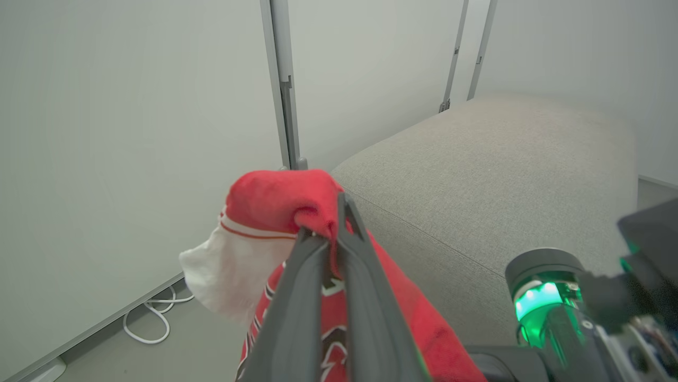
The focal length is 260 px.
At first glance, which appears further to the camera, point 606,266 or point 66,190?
point 66,190

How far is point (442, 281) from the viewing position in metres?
0.402

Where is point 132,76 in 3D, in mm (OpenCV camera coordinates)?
(-378, -194, 455)

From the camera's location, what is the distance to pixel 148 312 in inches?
25.77

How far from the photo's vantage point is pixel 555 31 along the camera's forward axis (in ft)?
3.300

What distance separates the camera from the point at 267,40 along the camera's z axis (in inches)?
24.41

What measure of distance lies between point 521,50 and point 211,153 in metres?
1.331

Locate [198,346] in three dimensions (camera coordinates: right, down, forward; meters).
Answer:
(-0.330, 0.384, 0.590)

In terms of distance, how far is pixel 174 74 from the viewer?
0.504 m

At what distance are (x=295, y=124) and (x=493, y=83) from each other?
1.067 m

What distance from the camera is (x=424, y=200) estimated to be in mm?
467

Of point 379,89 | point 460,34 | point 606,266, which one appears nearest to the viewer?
point 606,266

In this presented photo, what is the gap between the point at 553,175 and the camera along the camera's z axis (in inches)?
19.68

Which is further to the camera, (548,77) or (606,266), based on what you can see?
(548,77)

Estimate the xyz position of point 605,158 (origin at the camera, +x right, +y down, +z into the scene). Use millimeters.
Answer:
(617, -58, 572)

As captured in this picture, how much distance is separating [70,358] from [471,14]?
1876 millimetres

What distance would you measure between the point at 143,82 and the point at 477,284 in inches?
26.25

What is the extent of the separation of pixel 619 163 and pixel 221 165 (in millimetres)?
950

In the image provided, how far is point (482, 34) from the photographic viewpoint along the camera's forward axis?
1.218 m

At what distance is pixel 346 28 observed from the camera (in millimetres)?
773

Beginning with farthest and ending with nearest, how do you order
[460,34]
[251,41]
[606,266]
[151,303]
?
[460,34] > [151,303] > [251,41] > [606,266]

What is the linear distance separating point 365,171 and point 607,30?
1.131 m

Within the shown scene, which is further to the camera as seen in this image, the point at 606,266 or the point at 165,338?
the point at 165,338
